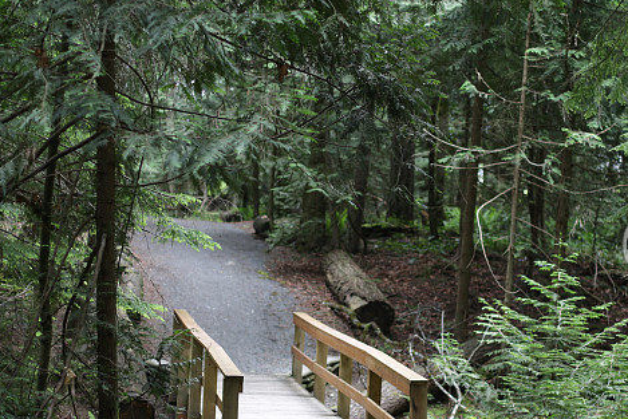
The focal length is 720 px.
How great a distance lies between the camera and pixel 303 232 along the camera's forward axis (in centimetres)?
1873

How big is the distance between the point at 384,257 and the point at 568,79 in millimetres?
7848

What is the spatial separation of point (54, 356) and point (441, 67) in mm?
10315

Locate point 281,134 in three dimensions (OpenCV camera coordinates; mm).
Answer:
(-241, -580, 5707)

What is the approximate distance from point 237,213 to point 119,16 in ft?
78.2

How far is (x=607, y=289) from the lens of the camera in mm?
14855

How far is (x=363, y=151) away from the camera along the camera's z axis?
750cm

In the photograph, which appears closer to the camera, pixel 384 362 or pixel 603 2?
pixel 384 362

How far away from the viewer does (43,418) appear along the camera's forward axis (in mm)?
5155

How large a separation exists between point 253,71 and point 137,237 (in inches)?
488

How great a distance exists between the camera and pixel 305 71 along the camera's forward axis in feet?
19.7

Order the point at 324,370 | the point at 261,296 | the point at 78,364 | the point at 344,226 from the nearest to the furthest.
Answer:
the point at 78,364, the point at 324,370, the point at 261,296, the point at 344,226

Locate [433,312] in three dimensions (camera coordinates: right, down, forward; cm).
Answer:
(258, 223, 1540)

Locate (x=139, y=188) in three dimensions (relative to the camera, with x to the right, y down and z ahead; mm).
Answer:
(-1324, -159, 5722)

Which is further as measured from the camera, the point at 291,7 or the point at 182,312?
the point at 182,312

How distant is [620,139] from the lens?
15.0 meters

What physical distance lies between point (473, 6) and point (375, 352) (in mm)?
7242

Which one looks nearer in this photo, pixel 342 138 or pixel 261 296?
pixel 342 138

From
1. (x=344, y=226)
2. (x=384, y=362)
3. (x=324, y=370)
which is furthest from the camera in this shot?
(x=344, y=226)

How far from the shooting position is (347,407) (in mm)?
9202

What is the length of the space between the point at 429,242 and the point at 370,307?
606 centimetres

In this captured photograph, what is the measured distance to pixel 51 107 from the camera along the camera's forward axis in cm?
426

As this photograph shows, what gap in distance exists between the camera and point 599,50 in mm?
7560
